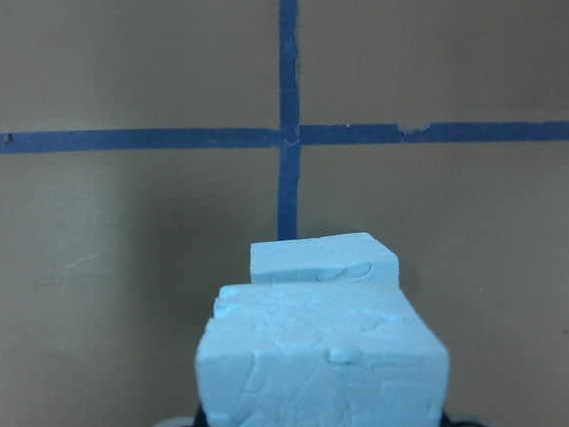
- In this picture, how far from the camera is point <388, 386> in centimeters?
= 11.5
- For point <218, 408> and point <561, 398>, which is farther from the camera?
= point <561, 398>
- Point <290, 38> and point <388, 386>: distance in centimeters?
= 17.0
- Depth check: is point <27, 125> in front of point <375, 426> from the camera's point of view?
= No
- What's the distance from my viewpoint to point <290, 38> in centimeters?
= 22.4
- Looking at this photo, what's the depth of point <450, 55> in centimeters?
= 22.9
- Distance of point <27, 125> relative to point <561, 398> in centimeters?
= 32.2
